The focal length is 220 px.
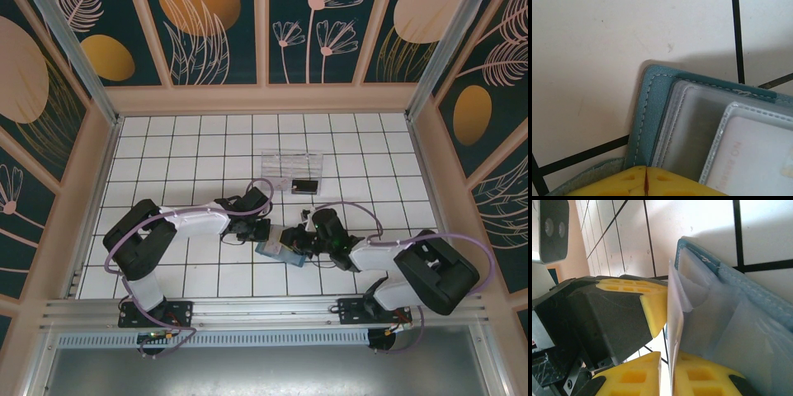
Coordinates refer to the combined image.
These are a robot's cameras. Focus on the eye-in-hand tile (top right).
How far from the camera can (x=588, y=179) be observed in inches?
3.34

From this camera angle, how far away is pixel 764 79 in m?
0.117

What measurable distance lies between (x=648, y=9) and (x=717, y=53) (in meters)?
0.038

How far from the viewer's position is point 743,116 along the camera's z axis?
0.296ft

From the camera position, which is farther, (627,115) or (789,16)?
(789,16)

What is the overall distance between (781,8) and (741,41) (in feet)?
0.092

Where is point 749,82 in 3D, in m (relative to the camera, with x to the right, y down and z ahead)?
(0.043, -0.008, 0.113)

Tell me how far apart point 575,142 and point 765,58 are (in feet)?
0.326

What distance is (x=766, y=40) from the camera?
0.368 ft

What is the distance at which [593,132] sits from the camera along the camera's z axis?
0.275ft

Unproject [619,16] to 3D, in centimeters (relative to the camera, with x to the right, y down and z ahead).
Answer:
(-1.6, -3.0, 7.8)

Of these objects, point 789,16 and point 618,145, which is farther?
point 789,16

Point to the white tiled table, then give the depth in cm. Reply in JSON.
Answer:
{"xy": [578, 46], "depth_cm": 7.4}

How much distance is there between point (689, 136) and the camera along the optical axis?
0.091 meters

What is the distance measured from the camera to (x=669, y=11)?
0.086 m

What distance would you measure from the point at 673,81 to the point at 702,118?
0.019 metres

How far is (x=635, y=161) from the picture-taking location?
9.0 centimetres

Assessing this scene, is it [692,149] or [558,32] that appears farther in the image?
[692,149]
